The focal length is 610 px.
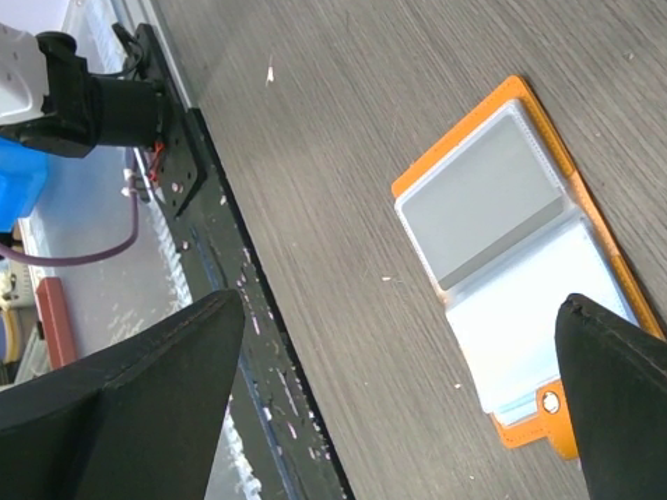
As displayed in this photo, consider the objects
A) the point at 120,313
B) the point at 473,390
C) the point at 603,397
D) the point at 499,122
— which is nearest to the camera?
the point at 603,397

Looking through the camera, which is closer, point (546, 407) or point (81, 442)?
point (81, 442)

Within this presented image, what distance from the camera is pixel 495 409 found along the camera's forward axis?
294 mm

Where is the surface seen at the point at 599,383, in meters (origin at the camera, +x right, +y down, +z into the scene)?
(0.052, 0.026, 0.112)

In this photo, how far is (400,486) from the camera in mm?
369

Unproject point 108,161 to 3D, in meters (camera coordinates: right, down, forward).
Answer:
(-0.257, -0.103, 0.732)

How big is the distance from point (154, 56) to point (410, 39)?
342mm

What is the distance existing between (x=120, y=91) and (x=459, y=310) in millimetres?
395

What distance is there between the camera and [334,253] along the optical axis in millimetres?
409

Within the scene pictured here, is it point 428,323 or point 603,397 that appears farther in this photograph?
point 428,323

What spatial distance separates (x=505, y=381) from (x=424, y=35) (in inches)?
7.58

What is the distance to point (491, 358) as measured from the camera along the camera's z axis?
0.29 m

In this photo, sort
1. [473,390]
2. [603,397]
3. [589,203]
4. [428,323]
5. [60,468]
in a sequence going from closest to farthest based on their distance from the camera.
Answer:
[60,468] → [603,397] → [589,203] → [473,390] → [428,323]

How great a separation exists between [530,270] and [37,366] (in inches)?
33.71

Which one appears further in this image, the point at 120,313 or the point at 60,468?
the point at 120,313

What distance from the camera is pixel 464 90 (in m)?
0.31

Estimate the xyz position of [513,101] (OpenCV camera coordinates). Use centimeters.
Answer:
(8.5, -7.0, 27.3)

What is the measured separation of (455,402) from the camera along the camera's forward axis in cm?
33.0

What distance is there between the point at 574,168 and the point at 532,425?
0.12m

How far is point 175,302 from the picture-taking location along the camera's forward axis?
1.978 ft

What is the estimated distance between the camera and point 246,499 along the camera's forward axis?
0.51 metres

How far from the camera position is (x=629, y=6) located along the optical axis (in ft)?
0.78

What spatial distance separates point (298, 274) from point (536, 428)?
21.3 cm
